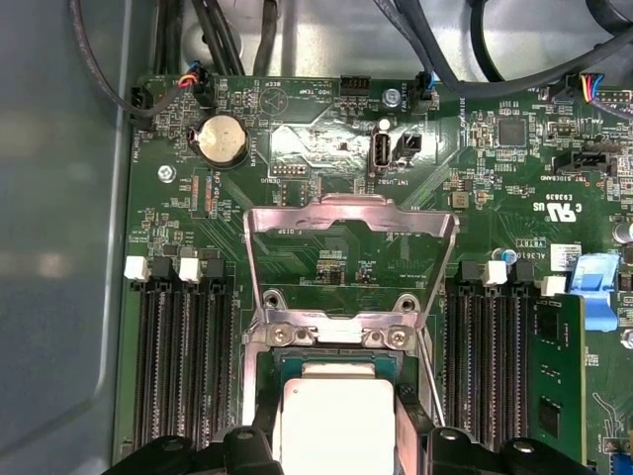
depth from camera for point (403, 253)
Report lengths in cm.
around 16.3 centimeters
Tell me the distance from the camera to point (200, 286). Report lengths in cm.
around 15.5 centimeters
Next, the distance between point (430, 207) and point (436, 127). Report lengths in cm.
around 3.5 centimeters
Depth of point (18, 374) from the viewer in cm?
around 11.1 centimeters
If I'm looking through this camera, how far away is point (436, 127) in cm?
around 16.7 centimeters
Give me the range from the camera to point (81, 293). Report lengths in cm.
around 13.9 centimeters
Not the pixel distance, the real one: how far is point (215, 430) from point (403, 253) in cm?
around 10.5 centimeters
